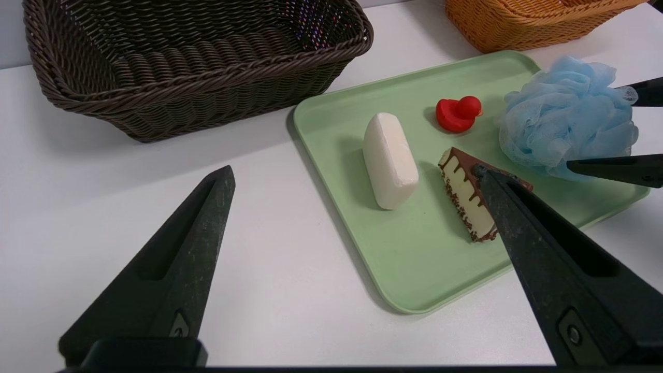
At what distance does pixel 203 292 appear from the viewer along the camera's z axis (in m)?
0.09

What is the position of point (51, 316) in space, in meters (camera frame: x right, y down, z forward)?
(-0.227, 0.103, 0.267)

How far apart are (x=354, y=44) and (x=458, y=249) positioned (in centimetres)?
23.0

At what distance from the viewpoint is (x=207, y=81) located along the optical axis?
0.925ft

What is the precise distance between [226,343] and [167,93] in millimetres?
210

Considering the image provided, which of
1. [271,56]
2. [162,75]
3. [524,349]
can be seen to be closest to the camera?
[524,349]

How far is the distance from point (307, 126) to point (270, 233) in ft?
0.45

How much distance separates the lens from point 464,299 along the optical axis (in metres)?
0.32

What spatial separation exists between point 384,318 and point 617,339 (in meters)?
0.25

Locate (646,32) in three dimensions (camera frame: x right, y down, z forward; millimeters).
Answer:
(566, -280, 596)

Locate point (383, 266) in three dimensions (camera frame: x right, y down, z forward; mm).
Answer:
(50, 74, 319)

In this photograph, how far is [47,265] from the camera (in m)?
0.29

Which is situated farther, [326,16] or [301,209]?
[326,16]

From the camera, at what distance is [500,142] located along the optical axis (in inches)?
15.64

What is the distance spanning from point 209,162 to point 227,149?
0.02 metres

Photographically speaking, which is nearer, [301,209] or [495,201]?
[495,201]

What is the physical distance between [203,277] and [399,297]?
247 millimetres

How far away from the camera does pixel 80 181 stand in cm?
32.8

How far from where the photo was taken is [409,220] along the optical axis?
0.35 metres

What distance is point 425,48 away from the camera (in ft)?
1.64

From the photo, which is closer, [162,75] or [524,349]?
[524,349]

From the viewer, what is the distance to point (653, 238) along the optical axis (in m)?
0.37

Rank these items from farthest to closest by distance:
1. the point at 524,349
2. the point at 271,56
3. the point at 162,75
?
the point at 271,56 > the point at 162,75 > the point at 524,349
